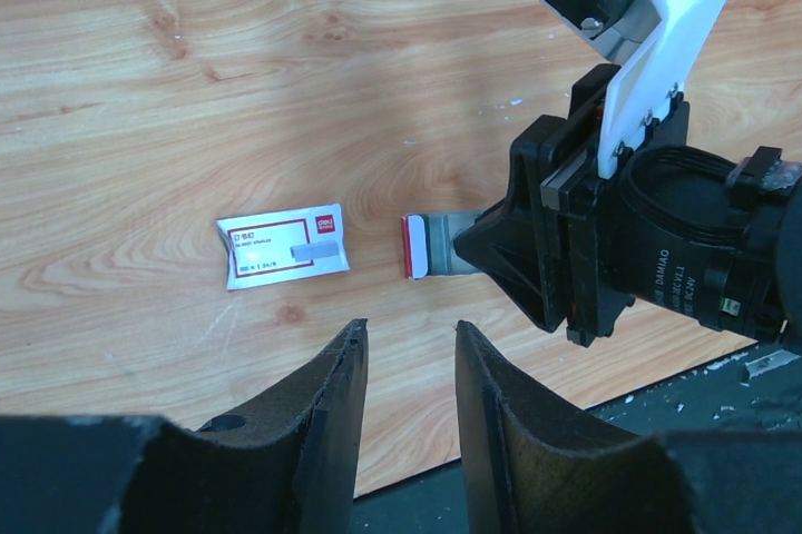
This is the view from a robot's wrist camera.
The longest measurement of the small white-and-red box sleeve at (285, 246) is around 6 cm.
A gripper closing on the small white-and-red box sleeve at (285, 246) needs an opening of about 4 cm.
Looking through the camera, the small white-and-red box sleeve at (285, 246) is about 27 cm away.
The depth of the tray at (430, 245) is 29 cm.
